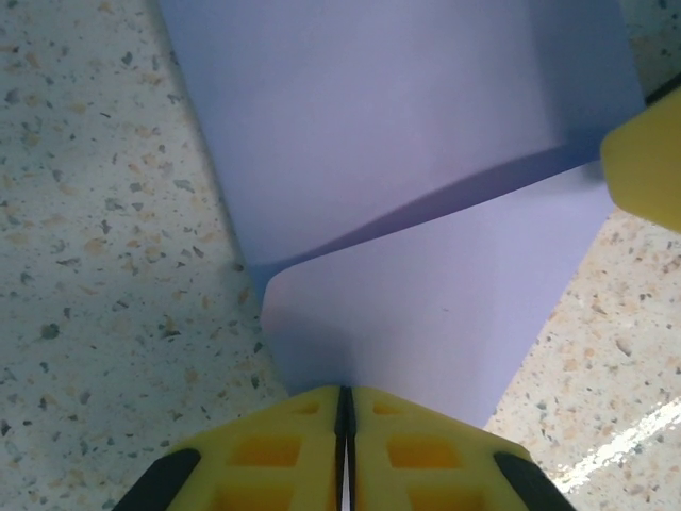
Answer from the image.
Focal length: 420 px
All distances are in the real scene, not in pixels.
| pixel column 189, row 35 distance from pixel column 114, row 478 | 9.9 centimeters |
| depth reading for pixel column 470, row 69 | 9.5 centimeters |
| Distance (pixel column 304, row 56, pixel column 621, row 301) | 10.3 centimeters |
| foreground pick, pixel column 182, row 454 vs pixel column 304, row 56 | pixel column 182, row 454 |
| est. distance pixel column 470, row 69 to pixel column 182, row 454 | 9.6 centimeters |
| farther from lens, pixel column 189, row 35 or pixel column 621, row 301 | pixel column 621, row 301 |
